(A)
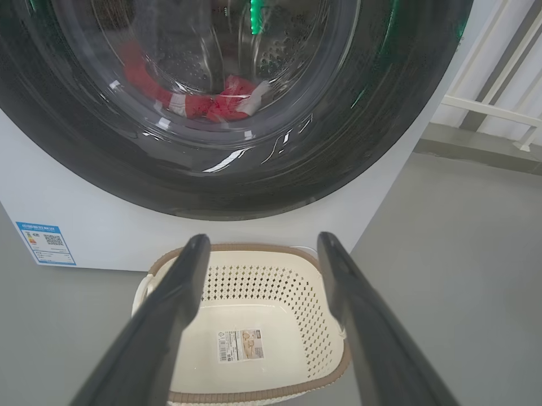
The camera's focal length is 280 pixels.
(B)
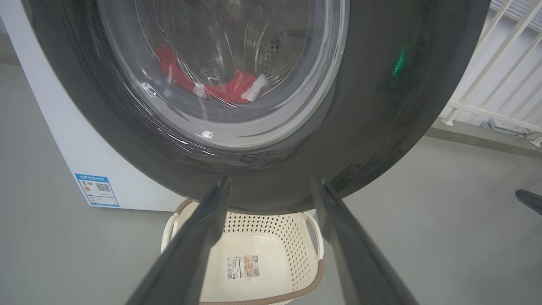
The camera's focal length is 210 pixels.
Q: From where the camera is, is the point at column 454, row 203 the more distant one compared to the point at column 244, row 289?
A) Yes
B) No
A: A) Yes
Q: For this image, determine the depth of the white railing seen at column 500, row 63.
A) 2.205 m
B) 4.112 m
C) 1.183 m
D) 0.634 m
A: C) 1.183 m
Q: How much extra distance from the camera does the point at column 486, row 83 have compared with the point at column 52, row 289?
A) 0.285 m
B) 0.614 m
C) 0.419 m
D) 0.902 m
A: D) 0.902 m
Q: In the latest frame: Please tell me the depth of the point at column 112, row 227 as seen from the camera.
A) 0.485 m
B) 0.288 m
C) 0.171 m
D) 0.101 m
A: A) 0.485 m
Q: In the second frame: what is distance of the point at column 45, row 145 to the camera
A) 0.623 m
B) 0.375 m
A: A) 0.623 m
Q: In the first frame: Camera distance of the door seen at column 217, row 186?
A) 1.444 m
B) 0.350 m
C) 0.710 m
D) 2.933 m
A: B) 0.350 m
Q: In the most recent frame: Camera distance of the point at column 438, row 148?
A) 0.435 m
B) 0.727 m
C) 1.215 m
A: C) 1.215 m
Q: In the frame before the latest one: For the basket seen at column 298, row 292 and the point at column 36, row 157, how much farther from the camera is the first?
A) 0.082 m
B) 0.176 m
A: B) 0.176 m
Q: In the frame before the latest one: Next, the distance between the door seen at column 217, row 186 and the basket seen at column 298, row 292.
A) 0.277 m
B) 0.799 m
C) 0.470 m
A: A) 0.277 m
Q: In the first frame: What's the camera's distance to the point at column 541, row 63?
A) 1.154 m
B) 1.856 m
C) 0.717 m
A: A) 1.154 m
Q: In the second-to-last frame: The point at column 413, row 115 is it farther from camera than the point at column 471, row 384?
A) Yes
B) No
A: B) No
